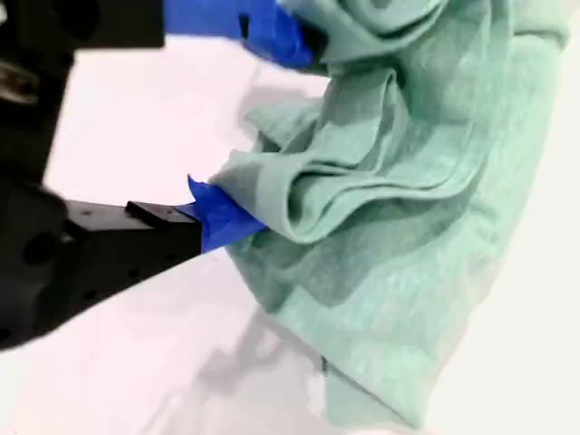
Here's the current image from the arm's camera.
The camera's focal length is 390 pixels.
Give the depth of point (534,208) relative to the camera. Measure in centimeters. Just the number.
16.6
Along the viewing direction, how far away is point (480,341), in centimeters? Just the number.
15.9
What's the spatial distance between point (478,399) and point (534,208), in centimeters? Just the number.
8.6
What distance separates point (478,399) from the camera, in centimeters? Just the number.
15.4
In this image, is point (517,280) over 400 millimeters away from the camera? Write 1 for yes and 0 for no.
0
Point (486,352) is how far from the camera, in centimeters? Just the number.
15.7
